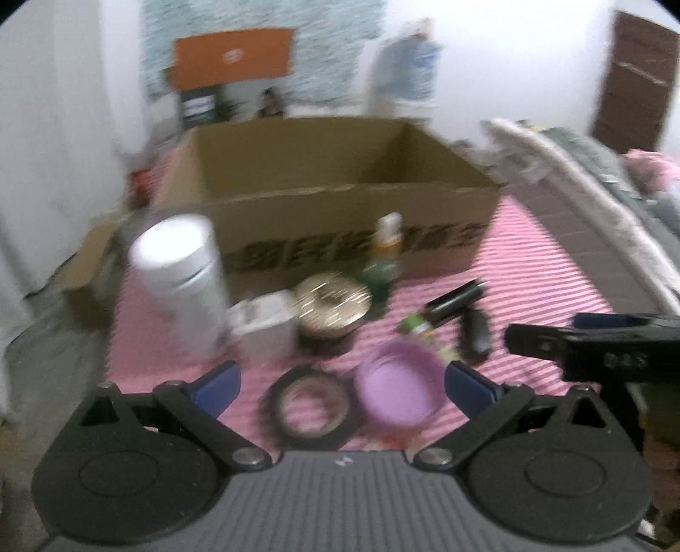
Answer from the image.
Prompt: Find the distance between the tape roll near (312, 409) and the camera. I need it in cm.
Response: 21.5 cm

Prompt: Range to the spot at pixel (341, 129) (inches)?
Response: 15.5 in

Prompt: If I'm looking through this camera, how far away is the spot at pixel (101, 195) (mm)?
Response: 1134 mm

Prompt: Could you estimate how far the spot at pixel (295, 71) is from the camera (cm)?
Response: 149.3 cm

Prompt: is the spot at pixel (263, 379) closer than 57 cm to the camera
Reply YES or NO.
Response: YES

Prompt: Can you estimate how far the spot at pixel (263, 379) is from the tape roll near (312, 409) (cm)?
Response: 4.6 cm

